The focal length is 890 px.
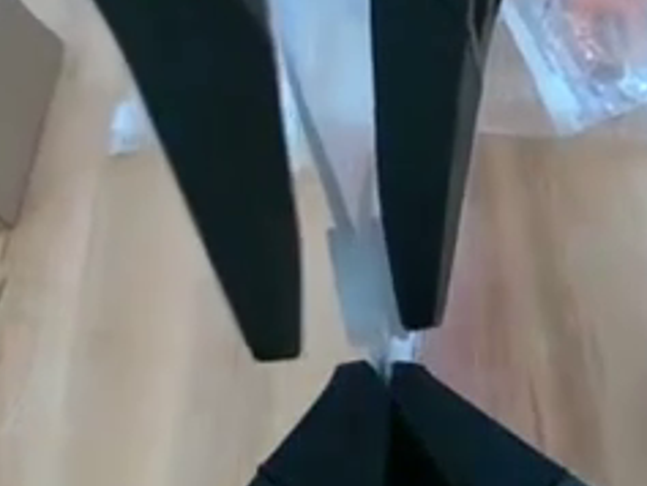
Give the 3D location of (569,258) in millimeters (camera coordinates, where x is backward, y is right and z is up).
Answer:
(-297, 82, -5)

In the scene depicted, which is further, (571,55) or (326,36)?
(326,36)

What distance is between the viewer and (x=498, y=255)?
1.003 ft

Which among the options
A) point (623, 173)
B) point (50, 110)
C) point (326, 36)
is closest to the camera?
point (623, 173)

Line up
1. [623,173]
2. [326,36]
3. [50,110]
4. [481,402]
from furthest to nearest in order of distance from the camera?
[50,110], [326,36], [623,173], [481,402]

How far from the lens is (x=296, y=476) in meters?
0.073

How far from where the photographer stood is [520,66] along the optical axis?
33.2 centimetres

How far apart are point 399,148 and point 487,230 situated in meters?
0.216

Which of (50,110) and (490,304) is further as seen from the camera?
(50,110)

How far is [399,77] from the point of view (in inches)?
3.96

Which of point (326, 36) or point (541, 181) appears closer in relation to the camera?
point (541, 181)

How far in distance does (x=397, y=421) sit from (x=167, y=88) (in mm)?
48

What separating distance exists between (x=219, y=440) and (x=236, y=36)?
0.223m

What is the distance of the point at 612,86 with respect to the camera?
317 mm

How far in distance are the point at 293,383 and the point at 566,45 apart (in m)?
0.159

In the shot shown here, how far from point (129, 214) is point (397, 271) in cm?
28.5

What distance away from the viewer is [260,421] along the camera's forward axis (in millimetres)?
304

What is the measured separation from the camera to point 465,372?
11.37 inches

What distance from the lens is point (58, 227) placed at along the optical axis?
38.1 centimetres

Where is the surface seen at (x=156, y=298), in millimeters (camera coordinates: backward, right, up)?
(-345, -65, -22)

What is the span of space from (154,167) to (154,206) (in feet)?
0.066

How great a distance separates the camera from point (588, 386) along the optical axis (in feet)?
0.896

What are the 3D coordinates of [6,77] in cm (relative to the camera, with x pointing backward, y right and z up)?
(-39.6, -14.3, 7.4)
